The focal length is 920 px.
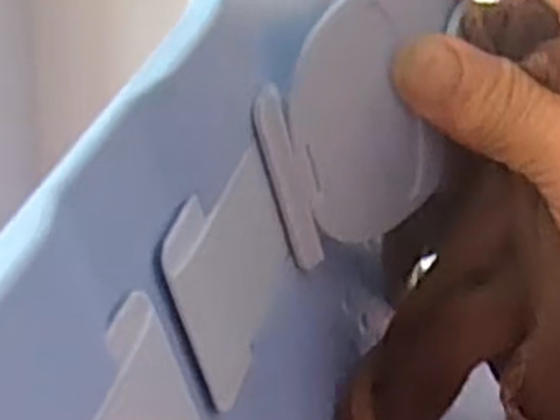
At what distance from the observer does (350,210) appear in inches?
9.74

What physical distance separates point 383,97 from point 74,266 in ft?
0.400

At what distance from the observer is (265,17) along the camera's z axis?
0.228 metres

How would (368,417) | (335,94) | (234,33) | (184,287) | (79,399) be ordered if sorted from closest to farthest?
(79,399)
(184,287)
(234,33)
(335,94)
(368,417)

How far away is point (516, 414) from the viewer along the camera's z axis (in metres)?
0.246

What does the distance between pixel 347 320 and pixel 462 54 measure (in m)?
0.084

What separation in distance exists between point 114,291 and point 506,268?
128 millimetres

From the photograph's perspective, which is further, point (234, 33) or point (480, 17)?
point (480, 17)

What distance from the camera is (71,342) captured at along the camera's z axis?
0.145 meters

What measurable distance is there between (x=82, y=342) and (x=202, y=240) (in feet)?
0.149

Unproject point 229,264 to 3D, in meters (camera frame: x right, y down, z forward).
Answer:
(-0.011, 0.012, 0.201)

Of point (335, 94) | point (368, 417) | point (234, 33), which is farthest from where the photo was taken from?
point (368, 417)

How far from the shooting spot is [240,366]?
0.679ft

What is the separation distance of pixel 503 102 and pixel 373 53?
0.035 metres

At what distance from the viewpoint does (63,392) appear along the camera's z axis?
5.58 inches

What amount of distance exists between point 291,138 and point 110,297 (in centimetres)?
8.0

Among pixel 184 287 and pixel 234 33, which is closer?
pixel 184 287

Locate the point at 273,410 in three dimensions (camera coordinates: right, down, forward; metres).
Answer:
(-0.002, 0.049, 0.225)

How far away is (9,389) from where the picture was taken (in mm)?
129

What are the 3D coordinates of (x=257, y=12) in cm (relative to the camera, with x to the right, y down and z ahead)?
(-0.6, -4.8, 22.3)

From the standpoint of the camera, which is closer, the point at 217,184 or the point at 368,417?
the point at 217,184

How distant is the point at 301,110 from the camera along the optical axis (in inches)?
8.85

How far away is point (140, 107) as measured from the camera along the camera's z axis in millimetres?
172
